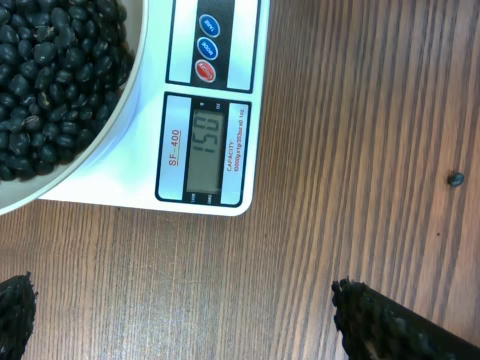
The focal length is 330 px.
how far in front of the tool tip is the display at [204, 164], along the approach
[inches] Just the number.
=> 4.6
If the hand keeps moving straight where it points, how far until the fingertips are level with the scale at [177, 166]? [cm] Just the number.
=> 11.5
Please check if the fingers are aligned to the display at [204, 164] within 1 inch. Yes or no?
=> yes
